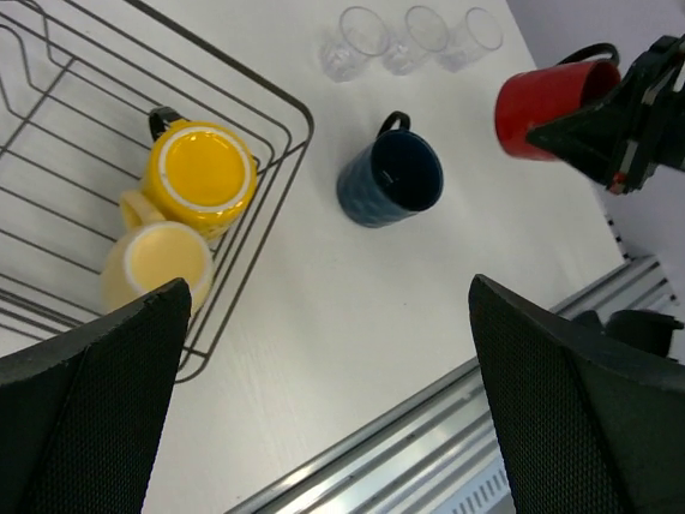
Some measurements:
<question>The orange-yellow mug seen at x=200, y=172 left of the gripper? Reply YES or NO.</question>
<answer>YES.</answer>
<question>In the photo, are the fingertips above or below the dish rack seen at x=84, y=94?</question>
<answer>Below.</answer>
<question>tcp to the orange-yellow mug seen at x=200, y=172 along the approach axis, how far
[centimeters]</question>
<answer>17.9</answer>
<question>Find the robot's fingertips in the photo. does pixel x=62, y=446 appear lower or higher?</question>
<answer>Lower.</answer>
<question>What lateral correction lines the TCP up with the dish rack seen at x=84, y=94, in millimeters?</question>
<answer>229 left</answer>
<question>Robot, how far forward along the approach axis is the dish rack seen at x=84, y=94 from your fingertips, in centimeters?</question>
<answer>29.5</answer>
